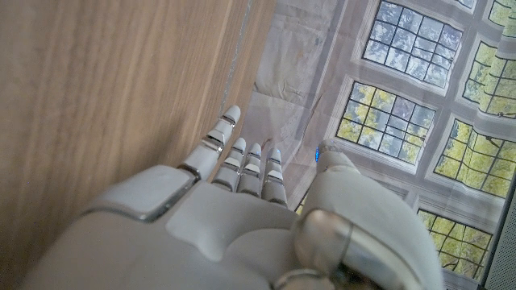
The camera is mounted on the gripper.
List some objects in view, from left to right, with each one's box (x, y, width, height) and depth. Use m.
wooden panel: [0, 0, 274, 288], 0.097 m
printed window curtain: [242, 0, 274, 289], 0.548 m

